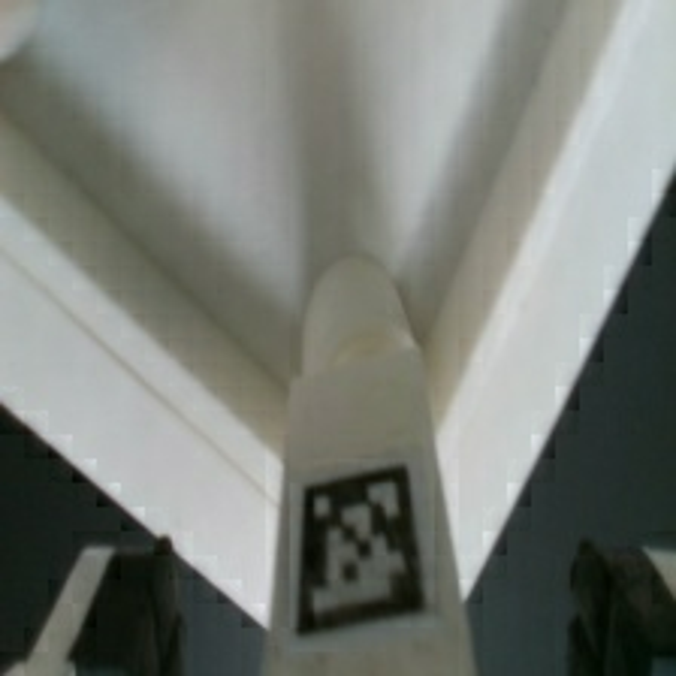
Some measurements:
So how far away from us is point 393,312 in this picture?
a. 129 mm
b. 78 mm
a. 129 mm

So how far away from us is point 635,417 in this picture?
a. 83 mm
b. 344 mm
c. 169 mm
c. 169 mm

So how far away from us is point 375,261 in this picture?
a. 144 mm
b. 96 mm
c. 42 mm
d. 64 mm
a. 144 mm

So how far away from us is point 635,170 in this picture?
a. 78 mm
b. 51 mm
c. 119 mm
c. 119 mm

So how far away from us is point 366,261 in this picture?
a. 39 mm
b. 143 mm
c. 60 mm
d. 92 mm
b. 143 mm

So how far away from us is point 28,532 in this picture?
a. 101 mm
b. 155 mm
b. 155 mm

